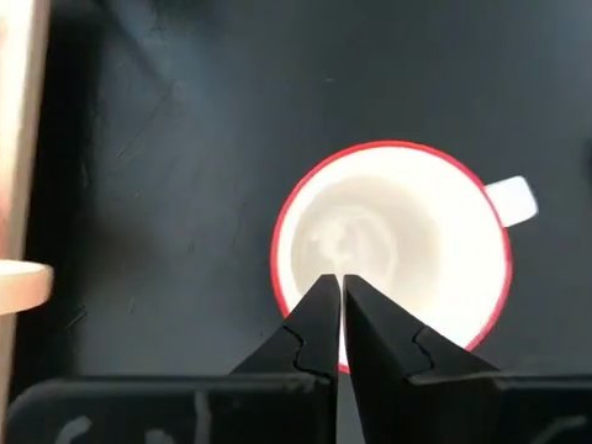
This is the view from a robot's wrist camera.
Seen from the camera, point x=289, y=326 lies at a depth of 7.4 centimetres.
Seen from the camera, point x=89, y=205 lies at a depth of 24.3 centimetres.
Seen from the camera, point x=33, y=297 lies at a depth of 16.1 centimetres.
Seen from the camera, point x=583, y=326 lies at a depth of 24.7 centimetres.
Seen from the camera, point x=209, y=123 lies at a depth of 24.9 centimetres.
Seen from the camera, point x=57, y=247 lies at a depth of 24.1 centimetres.
